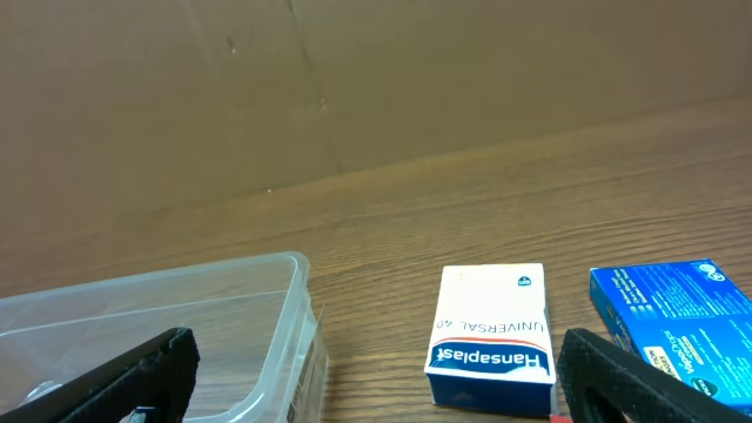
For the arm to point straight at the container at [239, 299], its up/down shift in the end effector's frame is 120 millimeters down.
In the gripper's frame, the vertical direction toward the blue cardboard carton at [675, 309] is down.
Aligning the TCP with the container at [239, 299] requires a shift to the left.
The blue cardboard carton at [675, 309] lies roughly 253 millimeters from the fingertips.
